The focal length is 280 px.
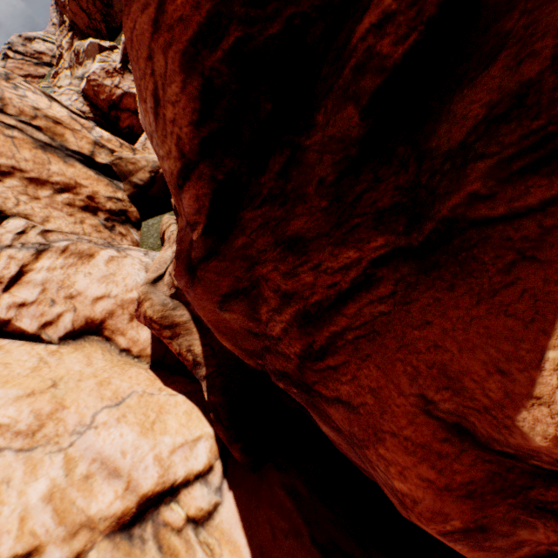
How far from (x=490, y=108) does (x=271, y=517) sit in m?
7.68

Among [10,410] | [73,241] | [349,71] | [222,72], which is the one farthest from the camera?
[73,241]

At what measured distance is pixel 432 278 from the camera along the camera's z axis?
8.93 ft

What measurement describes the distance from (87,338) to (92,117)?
2812 centimetres

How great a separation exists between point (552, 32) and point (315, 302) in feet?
9.35

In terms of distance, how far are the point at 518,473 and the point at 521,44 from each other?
3.34 m

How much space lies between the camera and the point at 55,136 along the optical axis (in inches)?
638

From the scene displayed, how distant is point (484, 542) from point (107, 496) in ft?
23.2

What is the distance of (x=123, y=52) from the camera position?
2867 cm

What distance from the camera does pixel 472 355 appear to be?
2.31m

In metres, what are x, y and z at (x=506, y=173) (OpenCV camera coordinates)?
(1.67, -0.77, 2.04)

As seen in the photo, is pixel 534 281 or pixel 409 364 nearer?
pixel 534 281

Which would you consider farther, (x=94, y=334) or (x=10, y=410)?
(x=94, y=334)

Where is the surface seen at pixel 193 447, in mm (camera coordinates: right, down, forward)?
(-2186, 4294, 7102)

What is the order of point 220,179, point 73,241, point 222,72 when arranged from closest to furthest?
point 222,72
point 220,179
point 73,241

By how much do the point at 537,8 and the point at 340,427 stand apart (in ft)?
14.6

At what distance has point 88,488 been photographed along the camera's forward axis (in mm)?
6141

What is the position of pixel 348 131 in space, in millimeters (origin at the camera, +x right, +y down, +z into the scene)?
(776, -1654, 3123)

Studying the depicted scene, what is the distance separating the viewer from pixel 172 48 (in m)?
2.97

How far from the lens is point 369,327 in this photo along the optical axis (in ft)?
11.0

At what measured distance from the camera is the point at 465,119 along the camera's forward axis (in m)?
2.24

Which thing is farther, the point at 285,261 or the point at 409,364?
the point at 285,261

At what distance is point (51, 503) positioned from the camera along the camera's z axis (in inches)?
231
